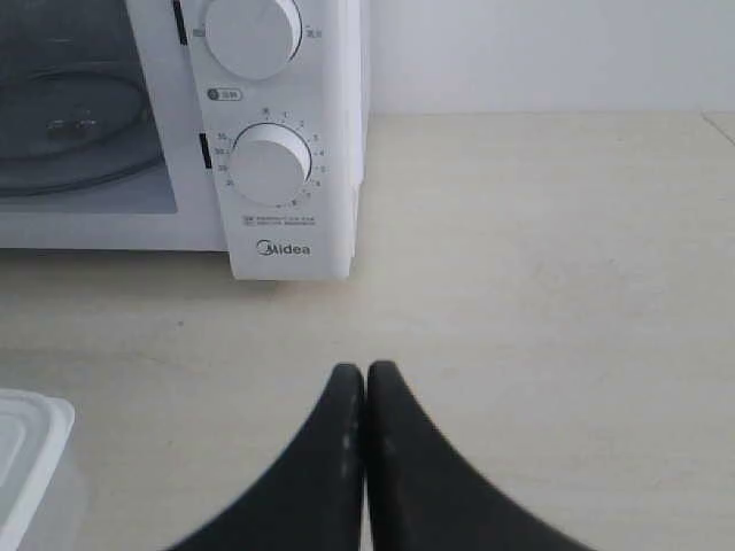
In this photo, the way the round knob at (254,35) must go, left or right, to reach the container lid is left.
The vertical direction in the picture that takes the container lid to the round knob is up.
